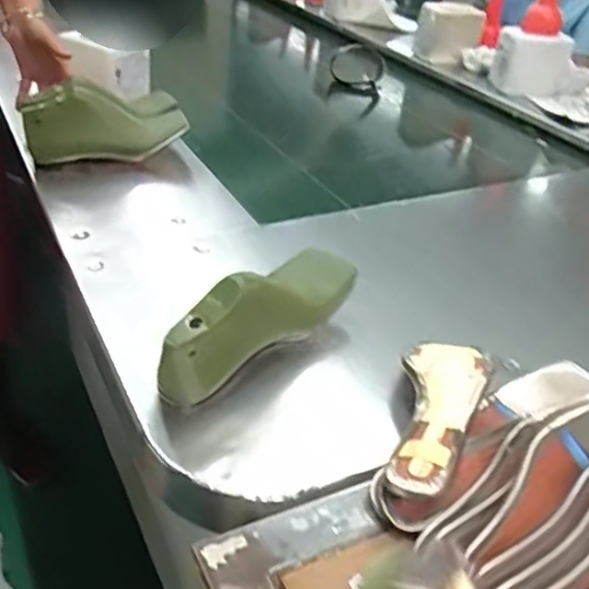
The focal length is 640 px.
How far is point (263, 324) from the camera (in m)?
0.544
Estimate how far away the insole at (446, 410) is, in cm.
50.3
